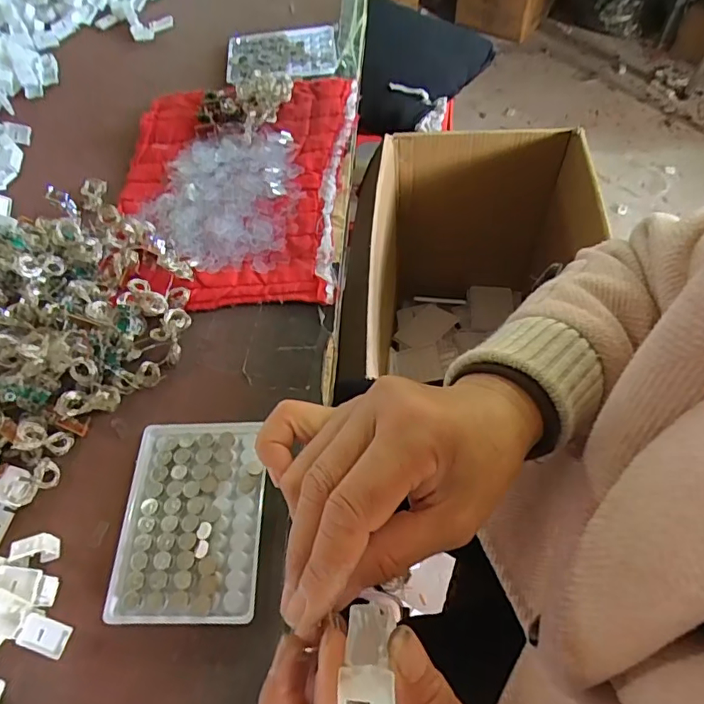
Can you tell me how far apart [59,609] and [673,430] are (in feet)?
1.183

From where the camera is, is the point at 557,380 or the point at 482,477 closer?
the point at 482,477

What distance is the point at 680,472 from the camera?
0.634 ft

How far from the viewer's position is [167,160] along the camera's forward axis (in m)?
0.531

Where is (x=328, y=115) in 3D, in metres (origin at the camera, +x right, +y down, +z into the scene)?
(-0.026, -0.254, 0.553)

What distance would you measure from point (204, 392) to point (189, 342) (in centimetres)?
5.2

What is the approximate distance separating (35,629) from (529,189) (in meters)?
0.937

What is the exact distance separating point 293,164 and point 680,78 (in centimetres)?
171.5

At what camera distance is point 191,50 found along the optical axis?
2.209 feet

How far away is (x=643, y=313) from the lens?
29.9 centimetres

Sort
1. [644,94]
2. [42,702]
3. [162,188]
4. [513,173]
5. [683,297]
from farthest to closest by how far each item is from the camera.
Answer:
[644,94], [513,173], [162,188], [42,702], [683,297]

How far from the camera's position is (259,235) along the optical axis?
0.472m

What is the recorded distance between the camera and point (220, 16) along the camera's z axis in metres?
0.710

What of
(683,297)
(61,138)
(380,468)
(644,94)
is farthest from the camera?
(644,94)

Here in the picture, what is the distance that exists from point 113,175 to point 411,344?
715 mm

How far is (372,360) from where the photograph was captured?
2.126 ft

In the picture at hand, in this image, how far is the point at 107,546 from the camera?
0.345m

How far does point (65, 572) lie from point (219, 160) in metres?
0.386

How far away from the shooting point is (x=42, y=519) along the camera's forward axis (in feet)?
1.170

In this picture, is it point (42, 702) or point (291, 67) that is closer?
point (42, 702)

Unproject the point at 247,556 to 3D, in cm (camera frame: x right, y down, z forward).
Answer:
(-6.8, 13.2, 33.3)

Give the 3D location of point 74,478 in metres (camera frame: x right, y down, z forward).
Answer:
(-0.200, 0.091, 0.371)

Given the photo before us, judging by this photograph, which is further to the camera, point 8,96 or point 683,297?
point 8,96
